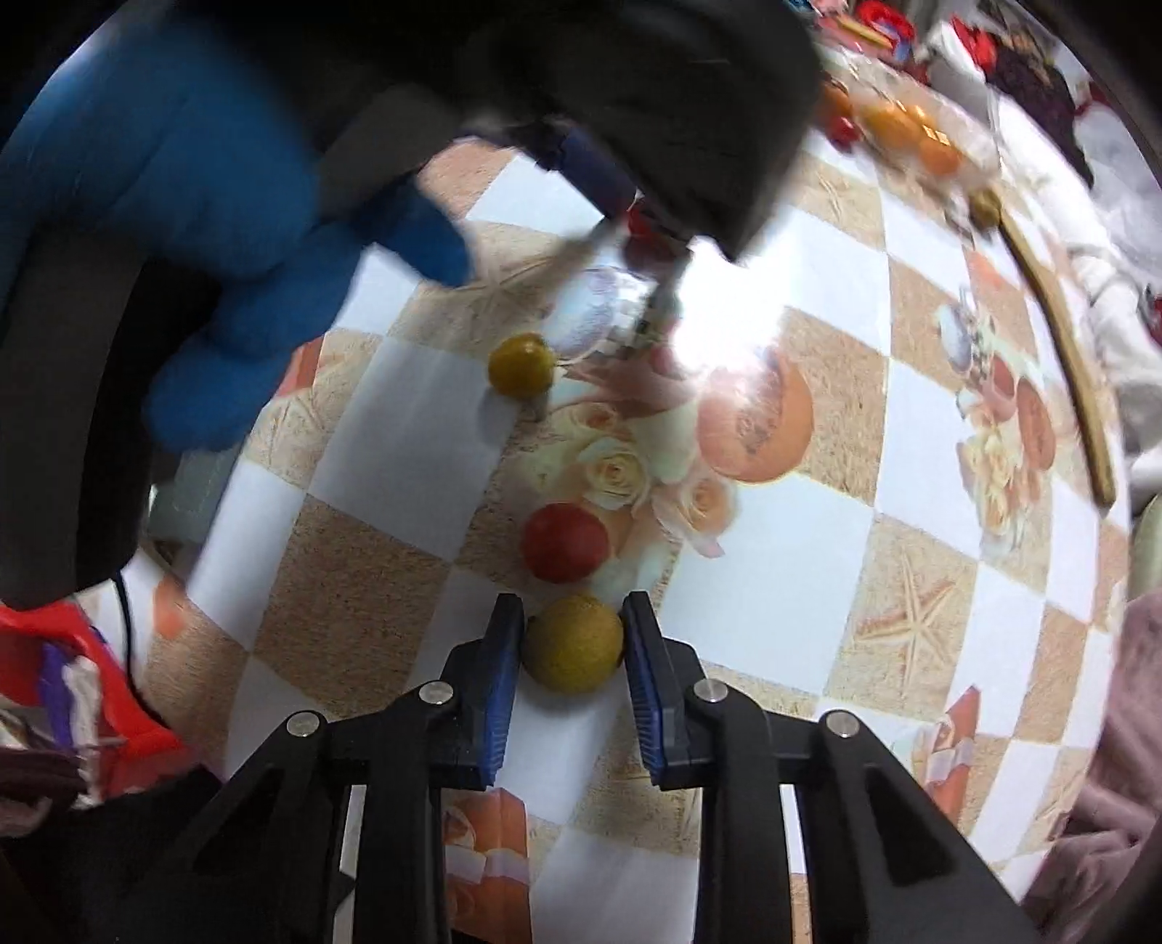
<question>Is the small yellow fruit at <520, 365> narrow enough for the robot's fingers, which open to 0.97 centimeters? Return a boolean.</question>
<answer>False</answer>
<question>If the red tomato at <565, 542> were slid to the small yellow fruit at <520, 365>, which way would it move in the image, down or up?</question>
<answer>up</answer>
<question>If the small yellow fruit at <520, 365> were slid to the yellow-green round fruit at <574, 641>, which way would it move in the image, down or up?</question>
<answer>down</answer>
